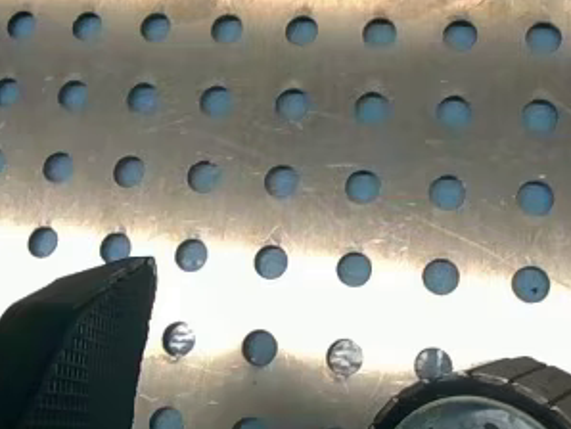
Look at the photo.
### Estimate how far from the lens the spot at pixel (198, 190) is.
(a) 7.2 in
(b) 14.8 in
a

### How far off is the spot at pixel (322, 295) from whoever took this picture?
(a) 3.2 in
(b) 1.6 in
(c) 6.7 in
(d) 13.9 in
c

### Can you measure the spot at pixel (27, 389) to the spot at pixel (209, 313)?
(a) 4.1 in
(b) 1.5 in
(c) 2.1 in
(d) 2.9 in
a

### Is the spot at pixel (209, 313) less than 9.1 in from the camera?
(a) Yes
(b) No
a

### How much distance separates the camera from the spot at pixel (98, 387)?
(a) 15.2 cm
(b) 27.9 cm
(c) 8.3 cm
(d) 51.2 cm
c

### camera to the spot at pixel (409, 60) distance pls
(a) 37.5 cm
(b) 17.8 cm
b

